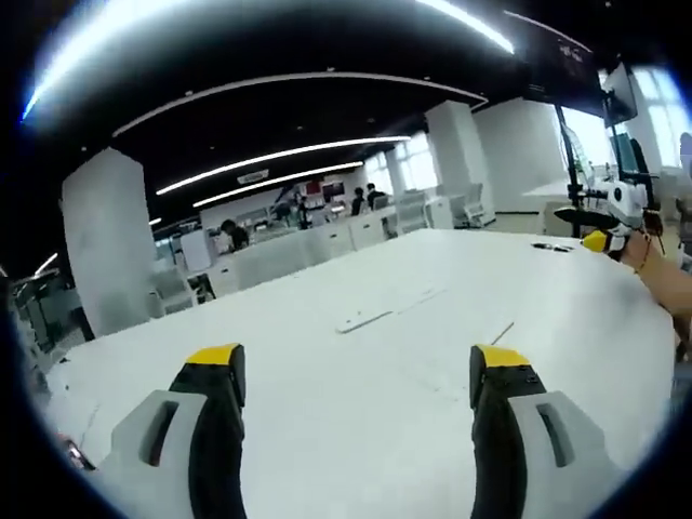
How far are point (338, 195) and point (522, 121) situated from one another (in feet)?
14.15

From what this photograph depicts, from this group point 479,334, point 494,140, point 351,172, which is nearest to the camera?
point 479,334

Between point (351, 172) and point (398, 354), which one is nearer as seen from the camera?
point (398, 354)

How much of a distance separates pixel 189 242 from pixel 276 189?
10.651 ft

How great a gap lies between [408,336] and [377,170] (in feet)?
17.77

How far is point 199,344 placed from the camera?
1.694ft

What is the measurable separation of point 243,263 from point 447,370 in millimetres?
1066

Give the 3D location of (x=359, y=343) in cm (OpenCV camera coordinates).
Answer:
(0.7, 16.8, 41.8)

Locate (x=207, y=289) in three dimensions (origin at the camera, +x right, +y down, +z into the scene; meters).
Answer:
(-1.650, 0.372, 2.140)

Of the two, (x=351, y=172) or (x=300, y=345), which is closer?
(x=300, y=345)

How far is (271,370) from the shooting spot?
1.254ft

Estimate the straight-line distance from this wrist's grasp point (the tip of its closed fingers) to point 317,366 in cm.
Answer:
30.0

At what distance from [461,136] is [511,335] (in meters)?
4.40

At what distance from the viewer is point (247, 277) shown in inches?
42.70

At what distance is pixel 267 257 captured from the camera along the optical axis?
3.658 ft

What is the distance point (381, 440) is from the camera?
202 millimetres

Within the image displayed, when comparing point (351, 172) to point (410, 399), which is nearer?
point (410, 399)

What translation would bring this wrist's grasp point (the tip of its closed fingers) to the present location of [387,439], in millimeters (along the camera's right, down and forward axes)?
(39, 163, 77)

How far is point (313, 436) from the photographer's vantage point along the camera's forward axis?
0.735ft

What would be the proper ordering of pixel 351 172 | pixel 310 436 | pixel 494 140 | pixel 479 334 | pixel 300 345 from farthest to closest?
pixel 351 172 > pixel 494 140 > pixel 300 345 > pixel 479 334 > pixel 310 436

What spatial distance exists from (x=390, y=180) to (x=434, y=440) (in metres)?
5.67

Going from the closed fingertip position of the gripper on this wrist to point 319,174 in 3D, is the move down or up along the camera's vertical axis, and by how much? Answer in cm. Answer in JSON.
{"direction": "up", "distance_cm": 191.3}

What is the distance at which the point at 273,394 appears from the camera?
0.32 meters

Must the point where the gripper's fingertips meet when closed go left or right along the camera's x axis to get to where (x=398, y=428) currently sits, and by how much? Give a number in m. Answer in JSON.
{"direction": "right", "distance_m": 0.053}

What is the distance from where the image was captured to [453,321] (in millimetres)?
396

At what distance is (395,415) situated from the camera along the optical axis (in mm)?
236

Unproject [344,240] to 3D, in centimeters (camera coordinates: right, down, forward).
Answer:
(-13.6, -17.8, 269.8)
